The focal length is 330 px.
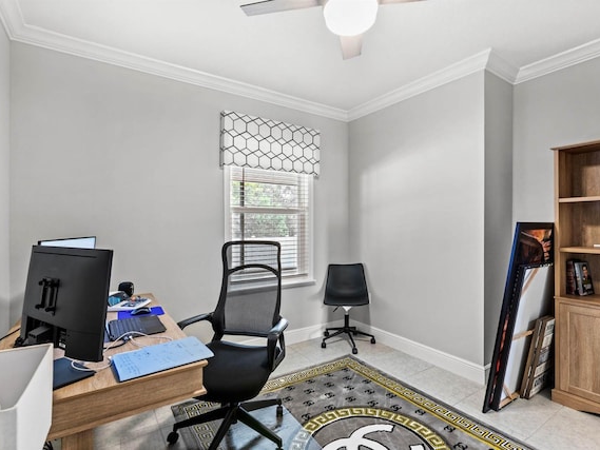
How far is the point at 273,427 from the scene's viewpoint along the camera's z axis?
2.07 meters

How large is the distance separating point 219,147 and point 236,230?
31.2 inches

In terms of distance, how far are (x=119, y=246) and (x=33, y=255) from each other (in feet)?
3.97

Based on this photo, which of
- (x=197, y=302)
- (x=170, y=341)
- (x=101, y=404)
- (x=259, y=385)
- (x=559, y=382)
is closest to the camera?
(x=101, y=404)

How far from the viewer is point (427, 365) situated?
2.92 metres

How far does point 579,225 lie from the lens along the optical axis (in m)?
2.43

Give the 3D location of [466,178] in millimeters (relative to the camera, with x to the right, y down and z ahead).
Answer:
(1388, -386, 2687)

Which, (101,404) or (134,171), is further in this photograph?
(134,171)

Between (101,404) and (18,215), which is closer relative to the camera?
(101,404)

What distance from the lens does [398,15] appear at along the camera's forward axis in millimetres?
2044

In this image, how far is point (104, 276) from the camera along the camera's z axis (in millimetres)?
1149

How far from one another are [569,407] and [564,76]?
2.44 meters

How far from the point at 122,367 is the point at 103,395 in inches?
4.2

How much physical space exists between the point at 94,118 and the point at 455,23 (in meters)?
2.66

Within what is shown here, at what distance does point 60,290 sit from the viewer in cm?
126

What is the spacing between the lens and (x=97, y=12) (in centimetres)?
209

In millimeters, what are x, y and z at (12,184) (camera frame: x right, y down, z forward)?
(-1923, -268, 2244)

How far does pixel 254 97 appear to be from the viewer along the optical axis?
3213 mm

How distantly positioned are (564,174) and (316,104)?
2345mm

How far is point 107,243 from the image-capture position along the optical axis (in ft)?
8.34

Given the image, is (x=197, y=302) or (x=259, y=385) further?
(x=197, y=302)

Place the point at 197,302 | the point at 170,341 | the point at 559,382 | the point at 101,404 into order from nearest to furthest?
the point at 101,404 → the point at 170,341 → the point at 559,382 → the point at 197,302

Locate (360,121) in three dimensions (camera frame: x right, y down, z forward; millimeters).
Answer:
(691, -1183, 3728)
